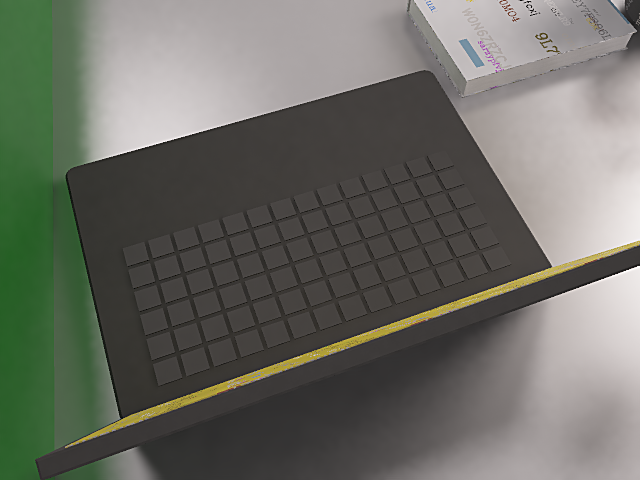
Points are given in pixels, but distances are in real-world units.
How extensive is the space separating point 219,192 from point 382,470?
0.237 m

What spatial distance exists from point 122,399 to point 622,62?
513mm

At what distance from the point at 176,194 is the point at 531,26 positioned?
13.73 inches

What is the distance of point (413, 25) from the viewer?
0.635 meters

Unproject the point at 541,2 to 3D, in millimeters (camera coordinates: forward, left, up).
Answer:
(621, -204, 219)

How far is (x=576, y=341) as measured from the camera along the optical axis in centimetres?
47.7

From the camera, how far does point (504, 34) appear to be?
1.967ft

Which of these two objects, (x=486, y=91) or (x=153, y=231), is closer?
(x=153, y=231)

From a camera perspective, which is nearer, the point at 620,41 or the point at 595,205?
the point at 595,205

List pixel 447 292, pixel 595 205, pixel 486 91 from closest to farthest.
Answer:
pixel 447 292, pixel 595 205, pixel 486 91

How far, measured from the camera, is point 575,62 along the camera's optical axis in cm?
61.1

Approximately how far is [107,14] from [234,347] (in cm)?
36.7

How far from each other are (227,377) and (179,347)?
0.130ft

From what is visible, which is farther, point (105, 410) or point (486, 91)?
point (486, 91)

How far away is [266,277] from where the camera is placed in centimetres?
48.6

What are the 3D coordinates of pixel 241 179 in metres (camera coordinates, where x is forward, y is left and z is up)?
(0.530, 0.062, 0.047)

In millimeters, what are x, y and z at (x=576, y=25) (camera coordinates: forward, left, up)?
(606, -230, 193)

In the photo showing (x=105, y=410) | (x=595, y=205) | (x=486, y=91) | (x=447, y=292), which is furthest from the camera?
(x=486, y=91)

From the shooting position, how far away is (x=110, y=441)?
248mm

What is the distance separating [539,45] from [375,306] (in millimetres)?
292

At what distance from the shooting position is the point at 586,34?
1.970ft

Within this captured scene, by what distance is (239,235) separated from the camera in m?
0.503

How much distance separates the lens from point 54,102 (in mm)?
583
